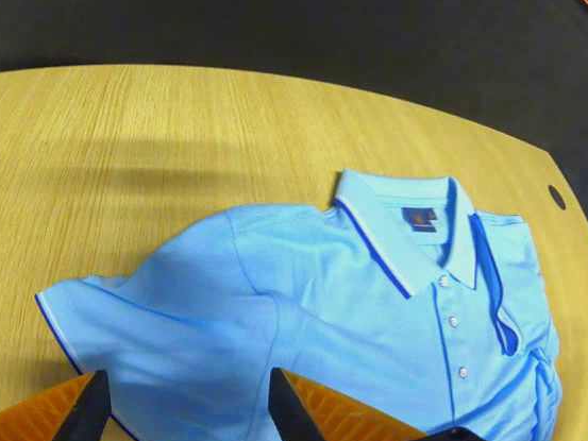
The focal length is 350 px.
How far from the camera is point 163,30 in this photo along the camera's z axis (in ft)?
0.920

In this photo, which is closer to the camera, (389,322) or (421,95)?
(389,322)

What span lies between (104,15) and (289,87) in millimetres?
218

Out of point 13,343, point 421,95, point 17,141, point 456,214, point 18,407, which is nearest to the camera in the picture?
point 18,407

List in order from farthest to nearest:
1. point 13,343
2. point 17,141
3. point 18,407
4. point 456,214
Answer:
point 456,214
point 17,141
point 13,343
point 18,407

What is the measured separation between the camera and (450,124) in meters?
0.442

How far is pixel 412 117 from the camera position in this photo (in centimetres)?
41.0

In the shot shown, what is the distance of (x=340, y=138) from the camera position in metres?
0.333

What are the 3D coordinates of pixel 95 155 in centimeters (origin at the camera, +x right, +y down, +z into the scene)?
(-15.5, -6.2, 23.3)

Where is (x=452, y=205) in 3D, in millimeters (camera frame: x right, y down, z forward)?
(169, -19, 329)

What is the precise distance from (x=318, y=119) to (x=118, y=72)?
0.727ft

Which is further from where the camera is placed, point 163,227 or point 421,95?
point 421,95

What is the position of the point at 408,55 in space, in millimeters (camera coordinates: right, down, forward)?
(160, -225, 362)

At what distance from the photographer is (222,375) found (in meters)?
0.174

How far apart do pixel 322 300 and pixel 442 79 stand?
386 mm

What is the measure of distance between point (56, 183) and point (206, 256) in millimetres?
133

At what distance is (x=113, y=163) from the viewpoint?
0.235 meters

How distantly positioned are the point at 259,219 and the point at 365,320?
0.109m

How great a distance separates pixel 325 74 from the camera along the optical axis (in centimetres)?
38.6

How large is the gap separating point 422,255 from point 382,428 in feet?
0.632

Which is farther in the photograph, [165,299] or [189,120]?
[189,120]

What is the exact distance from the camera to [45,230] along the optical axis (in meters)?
0.185

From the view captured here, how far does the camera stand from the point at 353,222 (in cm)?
26.2
